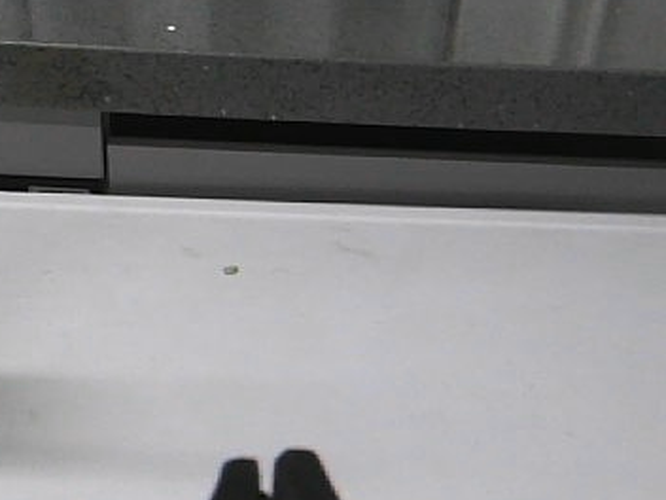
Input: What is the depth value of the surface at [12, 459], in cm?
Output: ~36.4 centimeters
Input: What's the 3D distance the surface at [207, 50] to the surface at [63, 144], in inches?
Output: ~4.4 inches
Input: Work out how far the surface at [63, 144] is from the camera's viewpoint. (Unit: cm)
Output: ~57.8 centimeters
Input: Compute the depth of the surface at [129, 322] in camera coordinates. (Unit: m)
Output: ~0.459 meters
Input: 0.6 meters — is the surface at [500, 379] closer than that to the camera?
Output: Yes
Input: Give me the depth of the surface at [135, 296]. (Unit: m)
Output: ~0.481 meters
